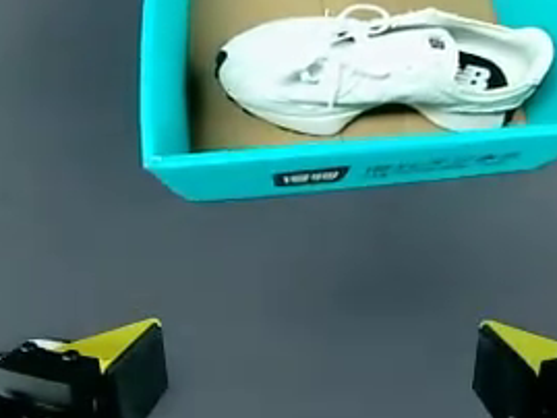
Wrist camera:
- 30 centimetres: is the point at (56, 131) farther than that from the camera?
= yes
- how far between the point at (493, 44) and the point at (94, 131)
Answer in centimetres.
= 39.8
- In three-dimensional space, how far apart are the point at (114, 174) and the point at (313, 321) (centimetres)?
= 23.3
- depth of the point at (313, 321)
Answer in centimetres.
= 38.8
